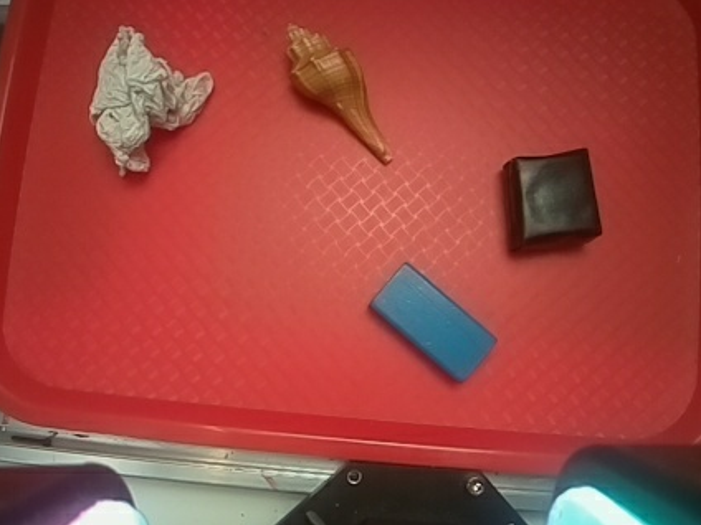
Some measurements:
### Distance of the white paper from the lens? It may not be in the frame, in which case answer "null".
27.3 cm.

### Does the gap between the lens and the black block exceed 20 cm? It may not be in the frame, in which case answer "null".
Yes.

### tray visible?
Yes.

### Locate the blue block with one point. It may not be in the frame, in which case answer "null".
(432, 321)

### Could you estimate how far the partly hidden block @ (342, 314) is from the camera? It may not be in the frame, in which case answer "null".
null

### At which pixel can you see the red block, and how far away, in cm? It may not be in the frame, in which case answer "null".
null

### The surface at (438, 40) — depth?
32.0 cm.

